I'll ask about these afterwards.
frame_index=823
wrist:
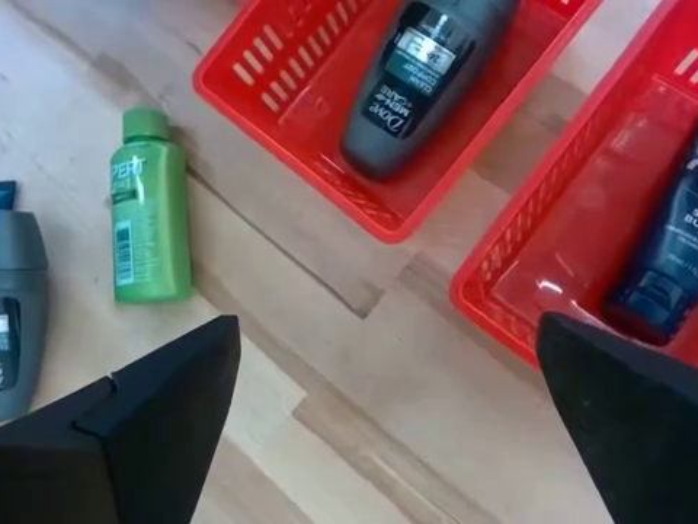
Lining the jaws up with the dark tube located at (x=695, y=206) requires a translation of 12.2 cm right and 1.2 cm up.
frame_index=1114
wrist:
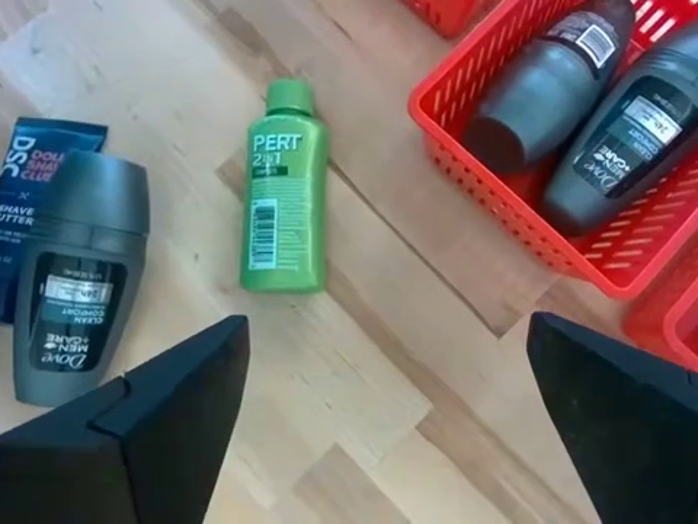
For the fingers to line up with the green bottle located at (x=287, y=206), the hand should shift 4.1 cm left.
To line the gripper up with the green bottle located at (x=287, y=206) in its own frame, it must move 0.6 cm up.
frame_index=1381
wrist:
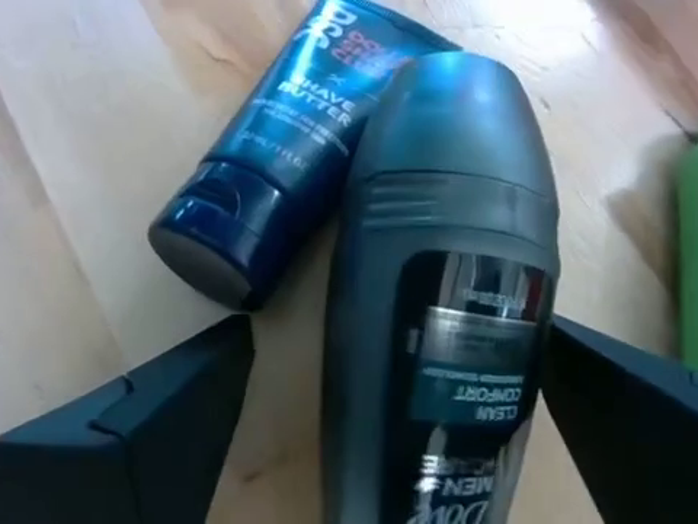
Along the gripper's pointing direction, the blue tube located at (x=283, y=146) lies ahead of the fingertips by 0.6 cm.
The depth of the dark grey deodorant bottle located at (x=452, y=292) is 7.6 cm.
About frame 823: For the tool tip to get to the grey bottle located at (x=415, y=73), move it 1.4 cm right, 6.0 cm up and 11.7 cm forward.
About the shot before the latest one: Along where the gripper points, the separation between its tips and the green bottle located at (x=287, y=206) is 10.6 cm.
